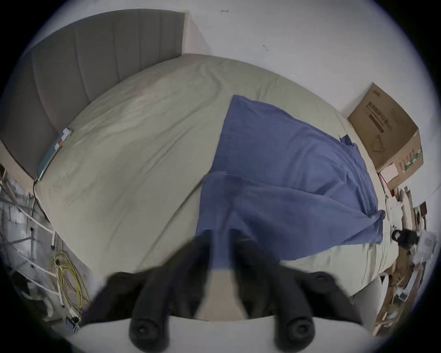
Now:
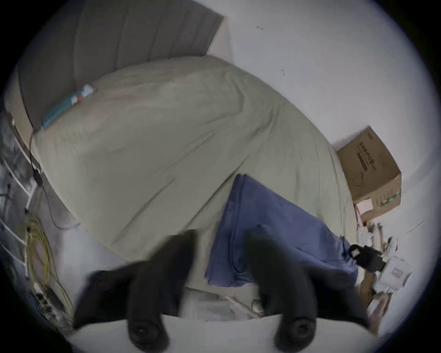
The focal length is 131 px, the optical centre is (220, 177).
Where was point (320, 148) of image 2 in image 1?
[327, 117]
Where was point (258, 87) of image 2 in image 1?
[241, 70]
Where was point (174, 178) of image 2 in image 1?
[134, 202]
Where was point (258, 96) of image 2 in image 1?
[241, 79]
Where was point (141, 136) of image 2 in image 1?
[106, 165]
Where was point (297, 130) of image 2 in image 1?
[294, 103]
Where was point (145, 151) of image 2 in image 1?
[110, 179]
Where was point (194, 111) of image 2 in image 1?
[159, 119]
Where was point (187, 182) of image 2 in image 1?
[147, 203]
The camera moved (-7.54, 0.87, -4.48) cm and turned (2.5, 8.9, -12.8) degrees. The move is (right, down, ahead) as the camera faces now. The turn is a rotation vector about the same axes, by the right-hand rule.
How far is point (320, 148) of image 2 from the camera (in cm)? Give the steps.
Same point in image 1: (327, 117)
Lens distortion: too large to triangulate
Estimated depth ≈ 61.8 cm
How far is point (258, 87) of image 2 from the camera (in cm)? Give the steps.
Same point in image 1: (241, 70)
Lens distortion: too large to triangulate
Estimated depth ≈ 61.8 cm
